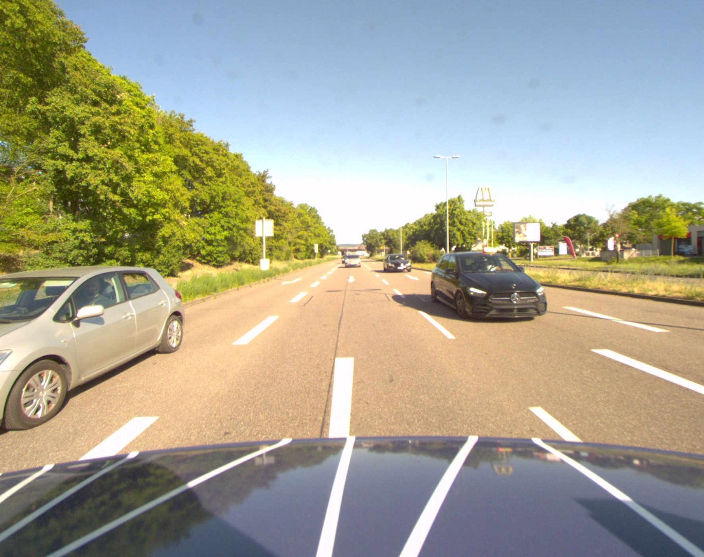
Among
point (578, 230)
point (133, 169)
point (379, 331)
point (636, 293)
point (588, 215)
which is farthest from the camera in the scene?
point (578, 230)

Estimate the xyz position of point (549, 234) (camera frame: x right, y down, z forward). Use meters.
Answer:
(33.32, -7.54, 61.02)

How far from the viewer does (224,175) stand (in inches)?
1147

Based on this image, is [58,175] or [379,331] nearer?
[379,331]

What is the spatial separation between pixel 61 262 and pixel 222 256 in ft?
48.8

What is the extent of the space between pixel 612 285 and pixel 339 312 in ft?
32.2

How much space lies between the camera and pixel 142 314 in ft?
17.6

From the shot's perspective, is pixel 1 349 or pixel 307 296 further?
pixel 307 296

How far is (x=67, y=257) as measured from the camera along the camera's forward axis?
42.6 ft

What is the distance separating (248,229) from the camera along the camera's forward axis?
33.3 meters

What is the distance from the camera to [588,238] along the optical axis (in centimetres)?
6294

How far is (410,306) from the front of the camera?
11.2m

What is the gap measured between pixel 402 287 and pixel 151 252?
496 inches

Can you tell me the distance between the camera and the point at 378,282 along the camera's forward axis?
65.7 ft

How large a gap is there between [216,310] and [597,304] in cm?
1165

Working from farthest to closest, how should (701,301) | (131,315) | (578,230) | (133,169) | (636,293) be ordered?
(578,230), (133,169), (636,293), (701,301), (131,315)

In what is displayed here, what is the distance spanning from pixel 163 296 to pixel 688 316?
1135cm

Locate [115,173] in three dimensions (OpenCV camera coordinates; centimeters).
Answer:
(-872, -384, 1303)

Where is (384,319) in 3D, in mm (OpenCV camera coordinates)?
(814, 1015, 9212)

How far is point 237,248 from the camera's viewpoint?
3193 cm

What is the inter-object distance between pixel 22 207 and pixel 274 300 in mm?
12018

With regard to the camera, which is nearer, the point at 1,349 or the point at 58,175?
the point at 1,349

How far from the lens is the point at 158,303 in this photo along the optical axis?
5.91 metres
